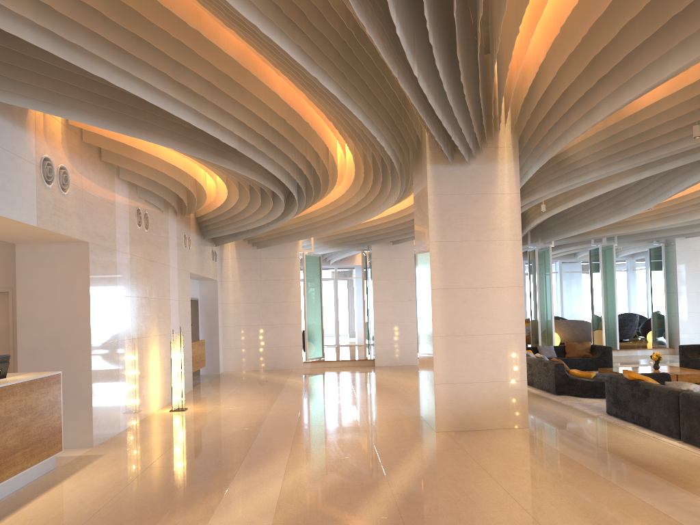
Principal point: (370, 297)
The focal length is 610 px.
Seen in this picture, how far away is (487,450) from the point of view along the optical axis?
6.86m

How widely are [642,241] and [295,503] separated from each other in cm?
1704

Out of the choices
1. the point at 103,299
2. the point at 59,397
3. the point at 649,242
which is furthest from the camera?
the point at 649,242

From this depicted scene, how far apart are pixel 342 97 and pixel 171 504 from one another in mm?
3891

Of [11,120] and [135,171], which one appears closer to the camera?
[11,120]

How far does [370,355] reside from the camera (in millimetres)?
19397

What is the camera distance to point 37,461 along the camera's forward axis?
20.2 feet

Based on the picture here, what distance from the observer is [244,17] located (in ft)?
13.3

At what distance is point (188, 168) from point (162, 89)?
465 cm

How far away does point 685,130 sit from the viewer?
7.26 meters

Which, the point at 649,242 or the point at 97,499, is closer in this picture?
the point at 97,499

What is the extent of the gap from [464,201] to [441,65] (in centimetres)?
300

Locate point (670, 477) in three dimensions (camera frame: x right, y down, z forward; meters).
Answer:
(2.75, 1.65, 5.57)

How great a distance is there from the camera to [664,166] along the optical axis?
344 inches

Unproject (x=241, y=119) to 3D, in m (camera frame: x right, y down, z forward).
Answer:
(-1.37, -1.88, 6.41)

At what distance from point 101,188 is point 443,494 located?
608 centimetres

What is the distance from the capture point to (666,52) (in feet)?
16.6

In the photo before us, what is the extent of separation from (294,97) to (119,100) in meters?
1.88

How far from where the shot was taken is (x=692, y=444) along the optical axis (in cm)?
675

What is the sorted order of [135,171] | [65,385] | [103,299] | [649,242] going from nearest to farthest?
[65,385] < [103,299] < [135,171] < [649,242]

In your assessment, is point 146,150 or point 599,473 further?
point 146,150

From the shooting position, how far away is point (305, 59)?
15.4 feet

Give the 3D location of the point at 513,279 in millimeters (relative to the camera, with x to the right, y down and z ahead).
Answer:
(1892, -243, 8075)
